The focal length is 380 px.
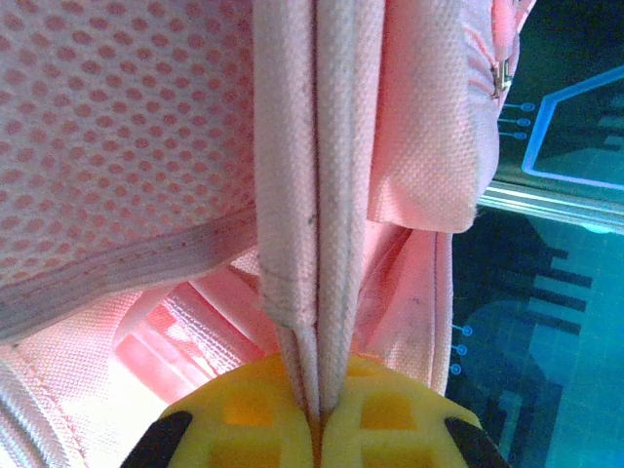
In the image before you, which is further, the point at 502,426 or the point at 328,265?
the point at 502,426

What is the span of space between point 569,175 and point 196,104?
0.717m

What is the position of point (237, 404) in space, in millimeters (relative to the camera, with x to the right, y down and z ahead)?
(-13, 31, 68)

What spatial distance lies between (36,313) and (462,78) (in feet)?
0.303

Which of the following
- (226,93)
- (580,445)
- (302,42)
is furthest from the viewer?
(580,445)

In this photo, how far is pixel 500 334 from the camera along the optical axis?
0.689 meters

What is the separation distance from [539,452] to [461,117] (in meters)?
0.753

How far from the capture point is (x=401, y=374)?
0.077 m

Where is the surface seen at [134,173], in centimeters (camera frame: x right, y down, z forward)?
(-3.4, -1.2, 7.3)

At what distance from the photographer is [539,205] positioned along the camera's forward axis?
2.314 feet

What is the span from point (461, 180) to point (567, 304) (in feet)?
2.412

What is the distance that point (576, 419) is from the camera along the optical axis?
2.019ft

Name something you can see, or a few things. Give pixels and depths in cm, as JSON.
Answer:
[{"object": "pale strap", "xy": [317, 195], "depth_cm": 5.9}]

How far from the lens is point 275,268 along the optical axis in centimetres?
6.2

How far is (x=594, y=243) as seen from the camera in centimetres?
67.5

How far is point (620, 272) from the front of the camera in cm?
64.9

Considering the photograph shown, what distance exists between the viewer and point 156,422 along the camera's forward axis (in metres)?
0.060

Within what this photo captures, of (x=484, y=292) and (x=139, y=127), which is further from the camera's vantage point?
(x=484, y=292)
